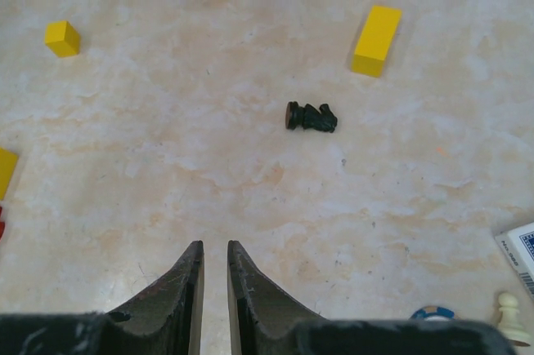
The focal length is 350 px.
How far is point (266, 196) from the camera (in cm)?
30.1
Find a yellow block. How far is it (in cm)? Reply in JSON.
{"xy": [373, 46], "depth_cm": 28.7}
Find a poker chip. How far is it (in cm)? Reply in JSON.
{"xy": [433, 312], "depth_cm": 24.9}
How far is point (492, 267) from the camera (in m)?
0.250
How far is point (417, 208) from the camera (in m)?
0.271
